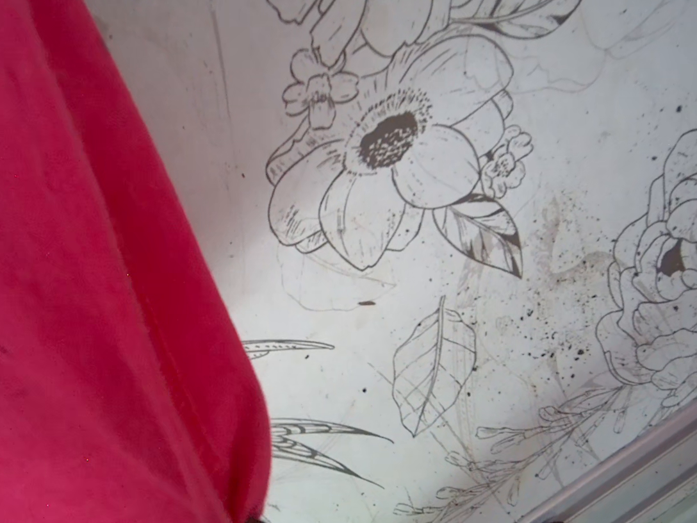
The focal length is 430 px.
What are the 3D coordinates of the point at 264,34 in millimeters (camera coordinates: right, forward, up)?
(-28, 140, 66)

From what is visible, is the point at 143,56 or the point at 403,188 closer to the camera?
the point at 143,56

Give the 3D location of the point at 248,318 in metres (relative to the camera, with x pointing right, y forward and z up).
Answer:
(-0.037, 0.156, -0.020)

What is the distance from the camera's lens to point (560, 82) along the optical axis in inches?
7.57

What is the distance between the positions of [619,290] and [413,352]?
4.08 inches

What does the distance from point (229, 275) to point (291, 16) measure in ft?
0.262

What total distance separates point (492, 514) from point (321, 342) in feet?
0.456

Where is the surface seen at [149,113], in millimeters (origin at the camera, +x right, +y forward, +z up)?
(-62, 128, 43)

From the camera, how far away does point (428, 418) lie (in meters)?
0.203

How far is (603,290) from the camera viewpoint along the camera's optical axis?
0.228 meters

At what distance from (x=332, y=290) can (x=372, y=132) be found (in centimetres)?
5.4

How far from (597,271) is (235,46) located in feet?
0.588

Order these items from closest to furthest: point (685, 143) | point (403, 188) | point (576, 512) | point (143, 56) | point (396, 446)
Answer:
point (143, 56)
point (403, 188)
point (396, 446)
point (685, 143)
point (576, 512)

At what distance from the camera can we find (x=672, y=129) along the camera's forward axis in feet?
0.727

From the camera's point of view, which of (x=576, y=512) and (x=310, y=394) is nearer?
(x=310, y=394)

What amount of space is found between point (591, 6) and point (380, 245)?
0.356 ft

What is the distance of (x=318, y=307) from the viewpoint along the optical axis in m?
0.168

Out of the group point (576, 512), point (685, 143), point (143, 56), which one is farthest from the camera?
point (576, 512)

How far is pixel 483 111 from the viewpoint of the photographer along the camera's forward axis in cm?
18.1

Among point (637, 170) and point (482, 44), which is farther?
point (637, 170)

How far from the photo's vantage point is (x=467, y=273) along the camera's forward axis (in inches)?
7.65

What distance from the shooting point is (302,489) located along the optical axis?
0.183m

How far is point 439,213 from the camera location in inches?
7.17
